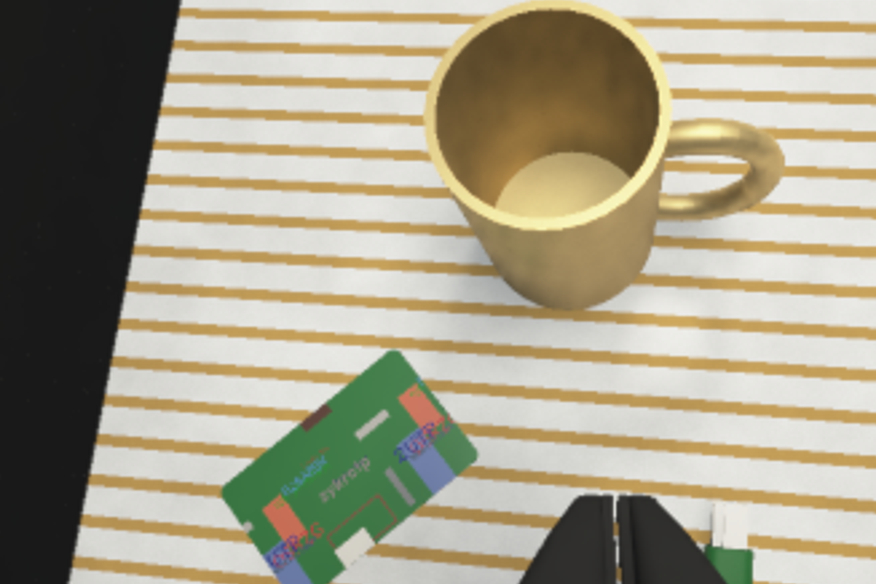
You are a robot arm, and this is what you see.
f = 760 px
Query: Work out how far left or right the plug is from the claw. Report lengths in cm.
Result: right 5.2 cm
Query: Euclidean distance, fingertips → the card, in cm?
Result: 18.7 cm
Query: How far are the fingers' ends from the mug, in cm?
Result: 19.6 cm
